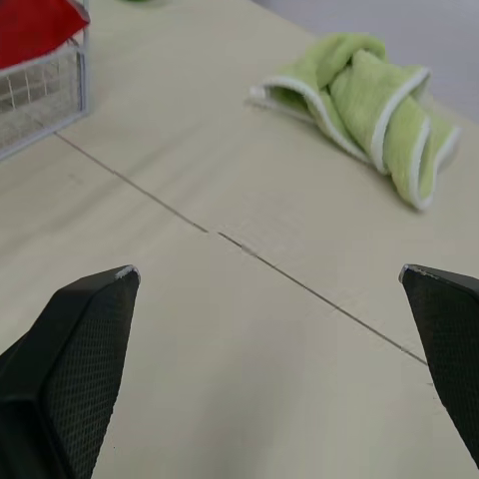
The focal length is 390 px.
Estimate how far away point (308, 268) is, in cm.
28.8
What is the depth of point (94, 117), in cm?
31.2
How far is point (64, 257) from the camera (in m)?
0.24
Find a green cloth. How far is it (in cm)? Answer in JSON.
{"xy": [344, 87], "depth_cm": 37.9}
